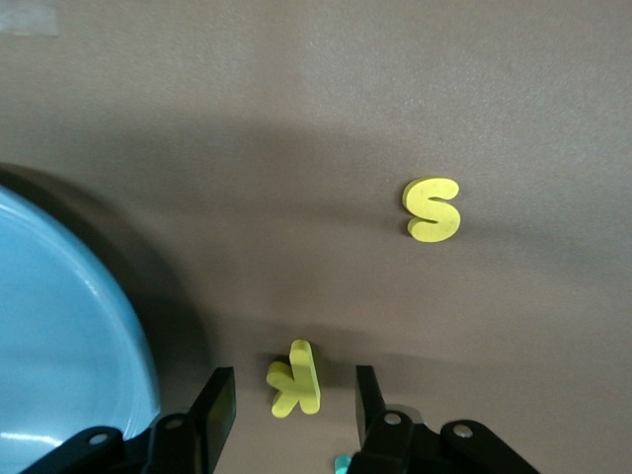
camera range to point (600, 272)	6.1 in
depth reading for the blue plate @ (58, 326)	6.6 in
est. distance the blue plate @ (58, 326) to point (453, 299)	6.8 in
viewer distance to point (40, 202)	6.3 in
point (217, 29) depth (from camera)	5.5 in
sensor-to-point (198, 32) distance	5.6 in
